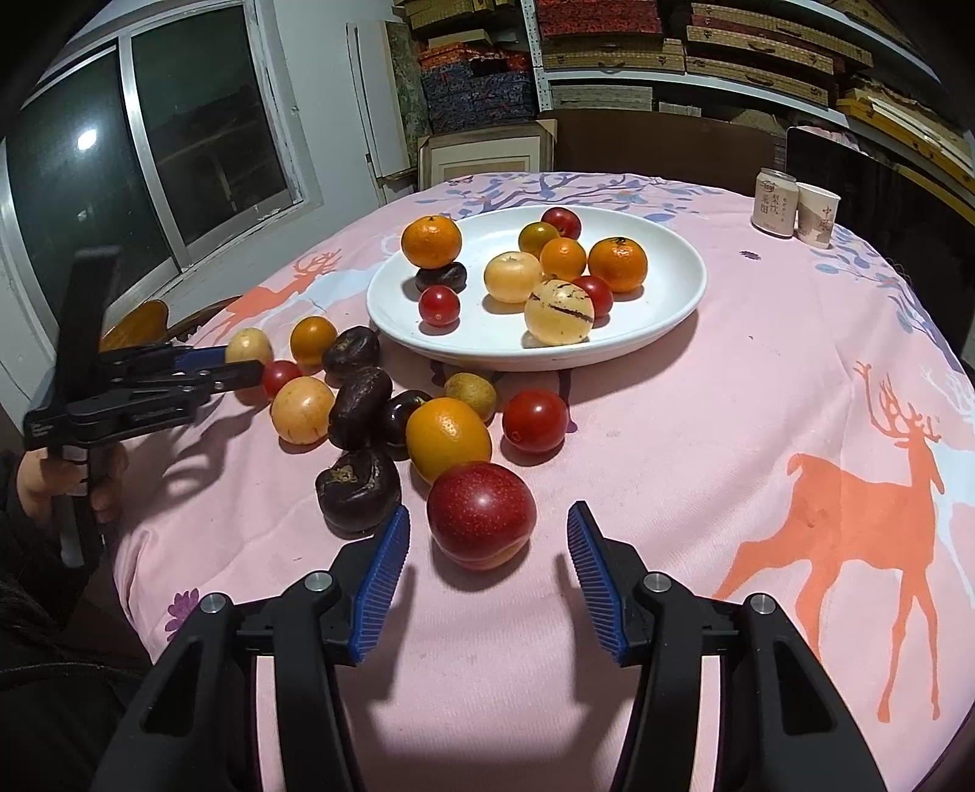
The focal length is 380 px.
(1) I want the one farther from the camera, the orange at (431, 240) or the white plate.
Solution: orange
(2) need width of the red tomato at (536, 416)
In inches, please. Number only.
Solution: 1.2
(3) Need depth of the red tomato at (536, 416) from the camera. In inches, please. Number only.
Solution: 6.5
(4) What's the distance between the white plate at (468, 350) and the orange at (431, 240) in inches? Number only.
Solution: 4.9
